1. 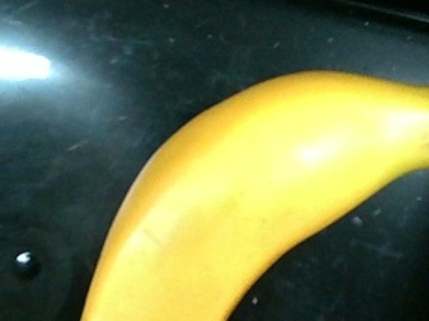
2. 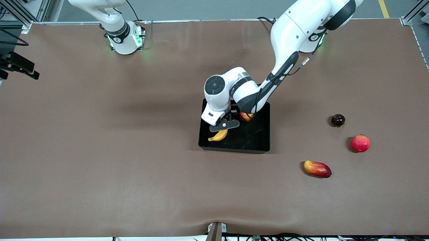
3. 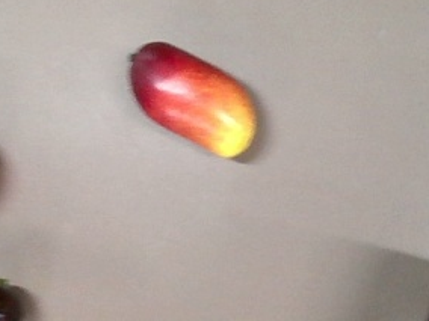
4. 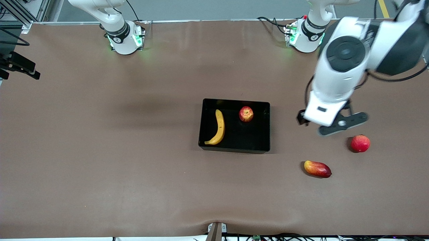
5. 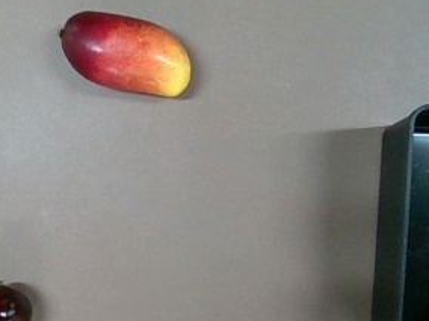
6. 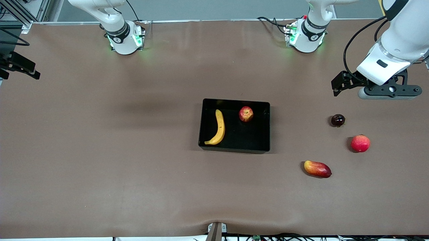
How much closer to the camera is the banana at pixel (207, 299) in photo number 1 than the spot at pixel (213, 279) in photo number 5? 450 mm
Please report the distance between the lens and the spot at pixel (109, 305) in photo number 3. 534 mm
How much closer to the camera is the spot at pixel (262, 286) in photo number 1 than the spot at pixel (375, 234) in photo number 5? 386 mm
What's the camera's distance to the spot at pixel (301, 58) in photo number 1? 190 mm
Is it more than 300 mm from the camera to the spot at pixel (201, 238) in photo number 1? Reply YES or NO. NO
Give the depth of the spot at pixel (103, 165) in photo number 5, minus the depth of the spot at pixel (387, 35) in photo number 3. 76 mm
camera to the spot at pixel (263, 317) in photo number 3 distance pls 504 mm
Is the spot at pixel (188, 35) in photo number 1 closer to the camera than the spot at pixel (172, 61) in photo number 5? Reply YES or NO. YES
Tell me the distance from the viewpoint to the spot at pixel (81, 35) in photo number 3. 552 mm
